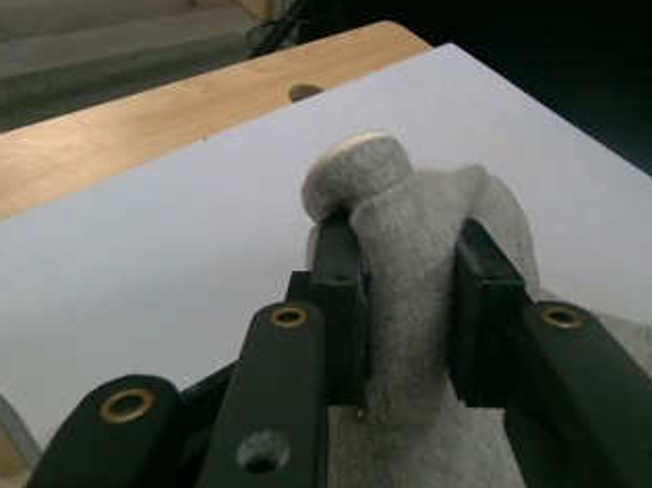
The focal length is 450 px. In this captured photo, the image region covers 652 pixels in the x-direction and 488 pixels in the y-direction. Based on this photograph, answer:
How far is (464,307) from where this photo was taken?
0.083 m

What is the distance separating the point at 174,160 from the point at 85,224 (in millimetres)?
87

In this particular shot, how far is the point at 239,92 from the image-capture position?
0.472 meters

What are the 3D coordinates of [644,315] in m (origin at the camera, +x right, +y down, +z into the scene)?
(0.278, 0.062, 0.375)

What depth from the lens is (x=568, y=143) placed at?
51.2 cm

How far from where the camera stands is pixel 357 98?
0.476 meters

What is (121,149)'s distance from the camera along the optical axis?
0.389 metres

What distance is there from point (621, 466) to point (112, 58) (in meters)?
1.780

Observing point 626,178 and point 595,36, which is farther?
point 595,36

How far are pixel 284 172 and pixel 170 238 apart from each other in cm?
11.3

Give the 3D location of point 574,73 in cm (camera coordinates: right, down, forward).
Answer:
(48.0, -33.0, 83.7)

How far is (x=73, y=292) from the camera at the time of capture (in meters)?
0.284

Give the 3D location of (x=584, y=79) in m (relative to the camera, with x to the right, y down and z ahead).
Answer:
(0.491, -0.313, 0.822)

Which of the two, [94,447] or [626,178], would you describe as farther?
[626,178]

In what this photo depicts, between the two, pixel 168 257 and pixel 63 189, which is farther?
pixel 63 189

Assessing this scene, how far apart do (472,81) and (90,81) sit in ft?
4.325

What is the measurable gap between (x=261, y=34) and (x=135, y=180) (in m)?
1.670

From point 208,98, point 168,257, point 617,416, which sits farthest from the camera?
point 208,98

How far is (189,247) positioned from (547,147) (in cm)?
40.7

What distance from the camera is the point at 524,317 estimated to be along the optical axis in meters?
0.072

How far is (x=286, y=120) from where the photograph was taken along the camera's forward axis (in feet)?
1.405

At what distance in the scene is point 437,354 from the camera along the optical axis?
0.091 m

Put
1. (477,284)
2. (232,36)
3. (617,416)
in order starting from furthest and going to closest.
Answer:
(232,36) > (477,284) > (617,416)
